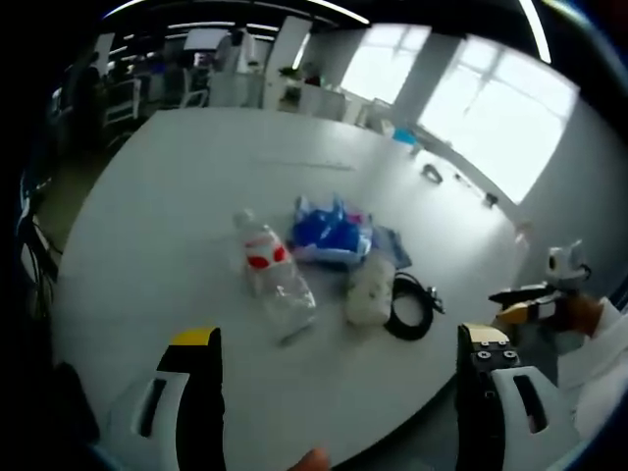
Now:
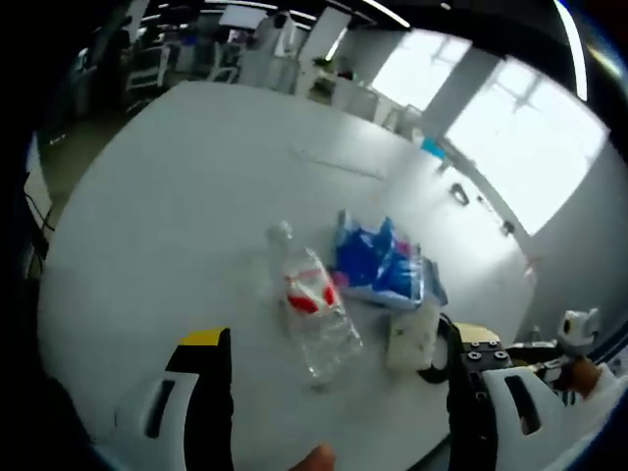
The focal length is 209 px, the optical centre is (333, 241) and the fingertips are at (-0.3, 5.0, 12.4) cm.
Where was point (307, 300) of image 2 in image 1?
[262, 259]
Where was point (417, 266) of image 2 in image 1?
[368, 230]
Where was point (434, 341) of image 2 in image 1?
[387, 292]
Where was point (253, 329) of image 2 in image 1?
[226, 295]
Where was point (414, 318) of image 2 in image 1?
[364, 272]
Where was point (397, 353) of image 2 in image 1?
[354, 305]
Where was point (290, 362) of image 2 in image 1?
[258, 319]
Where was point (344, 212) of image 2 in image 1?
[301, 197]
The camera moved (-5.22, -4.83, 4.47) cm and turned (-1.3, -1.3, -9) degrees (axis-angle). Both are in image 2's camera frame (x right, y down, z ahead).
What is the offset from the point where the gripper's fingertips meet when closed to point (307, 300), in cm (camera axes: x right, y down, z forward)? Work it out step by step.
In image 1: (262, 259)
Lens distortion: small
With the camera's turn undone = (262, 259) rotated by (1.3, 1.3, 9) degrees = (266, 243)
Disparity in y = 243 - 300 = -57 px
Pixels from centre = 243 - 241 = 2 px
Depth = (focal length × move down - pixels from centre × move ahead) / disparity = (209 × (-4.83) - 2 × 4.47) / (-57) = (-1009.47 - 8.94) / (-57) = -1018.41 / (-57) = 17.9 cm
Right of the camera ≈ -2.3 cm
Down from the camera ≈ 5.3 cm
Offset = (right, down, depth) - fingertips = (-2.3, 5.3, 17.9) - (-0.3, 5.0, 12.4) = (-2.0, 0.3, 5.5) cm
If I closed now, would that point be between the fingertips? no
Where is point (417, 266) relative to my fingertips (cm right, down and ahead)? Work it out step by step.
In image 1: (368, 230)
Lens distortion: too large to triangulate
Estimated depth ≈ 26.6 cm
Right of the camera ≈ 11.4 cm
Down from the camera ≈ 3.4 cm
Offset = (right, down, depth) - fingertips = (11.4, 3.4, 26.6) - (-0.3, 5.0, 12.4) = (11.7, -1.6, 14.2) cm
If I closed now, would that point be between the fingertips? no
